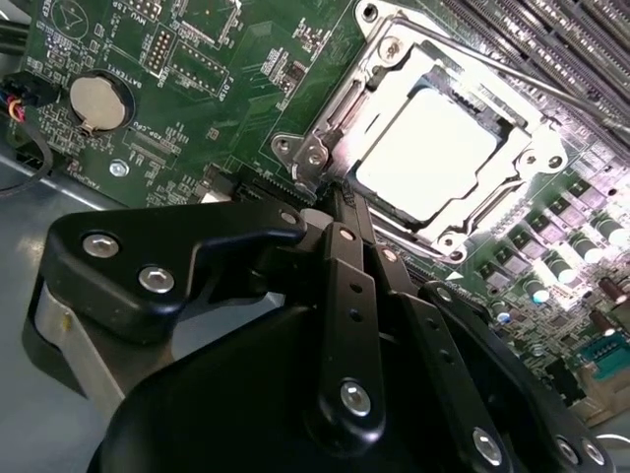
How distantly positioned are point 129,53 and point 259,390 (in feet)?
0.429

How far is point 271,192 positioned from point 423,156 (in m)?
0.063

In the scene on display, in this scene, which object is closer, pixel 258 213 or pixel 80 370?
pixel 80 370

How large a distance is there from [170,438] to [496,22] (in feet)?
0.489

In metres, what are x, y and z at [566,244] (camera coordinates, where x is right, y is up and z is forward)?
(0.117, -0.005, 0.178)

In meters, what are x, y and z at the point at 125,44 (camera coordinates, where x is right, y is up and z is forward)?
(-0.067, 0.067, 0.138)

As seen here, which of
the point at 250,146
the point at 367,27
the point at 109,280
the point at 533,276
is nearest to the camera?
the point at 109,280

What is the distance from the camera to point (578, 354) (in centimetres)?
21.7

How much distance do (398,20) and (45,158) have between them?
137 mm

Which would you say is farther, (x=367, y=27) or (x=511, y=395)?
(x=367, y=27)

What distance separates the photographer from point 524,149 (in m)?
0.149

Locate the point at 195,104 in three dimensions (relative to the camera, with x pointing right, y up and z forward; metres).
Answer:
(-0.045, 0.049, 0.149)

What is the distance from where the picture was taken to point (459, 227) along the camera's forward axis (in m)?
0.170

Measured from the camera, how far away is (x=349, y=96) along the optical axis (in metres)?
0.140

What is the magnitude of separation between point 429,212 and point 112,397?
133mm

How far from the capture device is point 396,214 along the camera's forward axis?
16.7 cm

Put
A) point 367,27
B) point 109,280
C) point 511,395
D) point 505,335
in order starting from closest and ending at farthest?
1. point 109,280
2. point 511,395
3. point 367,27
4. point 505,335

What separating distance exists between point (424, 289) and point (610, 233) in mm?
104

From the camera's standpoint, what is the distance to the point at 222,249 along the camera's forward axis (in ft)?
0.313

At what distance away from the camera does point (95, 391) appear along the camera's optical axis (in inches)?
2.73

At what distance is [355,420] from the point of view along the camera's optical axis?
0.061 meters

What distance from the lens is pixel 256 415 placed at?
0.063 meters
